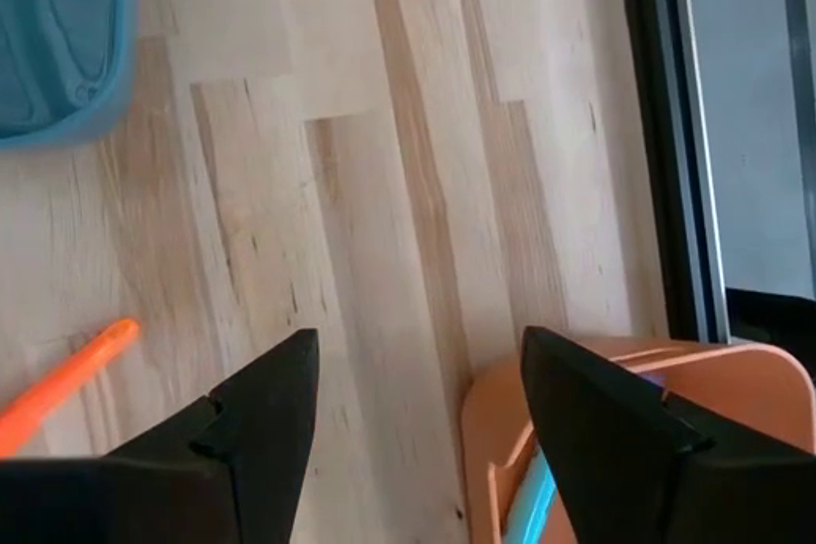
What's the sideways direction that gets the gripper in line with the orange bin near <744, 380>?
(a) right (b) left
(a)
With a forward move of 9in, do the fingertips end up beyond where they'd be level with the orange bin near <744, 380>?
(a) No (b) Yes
(b)
